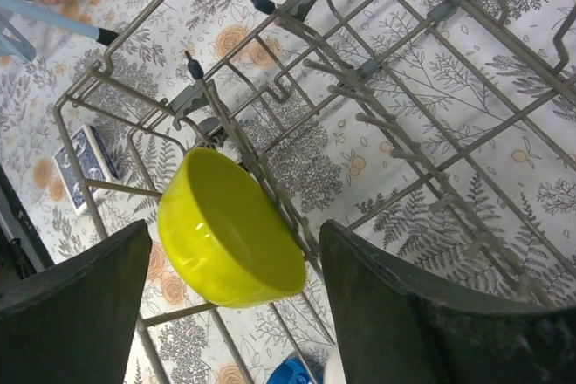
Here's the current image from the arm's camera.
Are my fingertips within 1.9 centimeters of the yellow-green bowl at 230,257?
no
